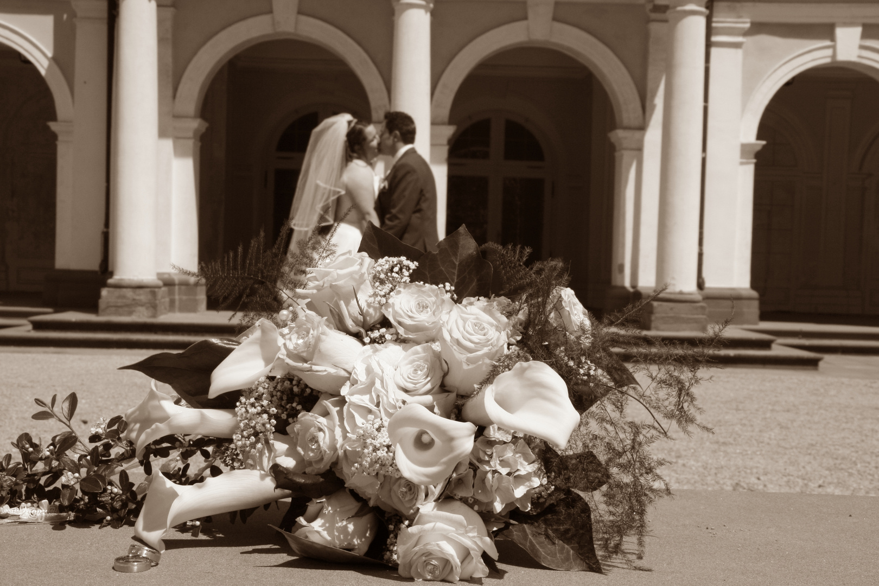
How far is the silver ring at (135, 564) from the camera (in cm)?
143.5
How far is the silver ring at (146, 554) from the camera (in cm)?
145.9
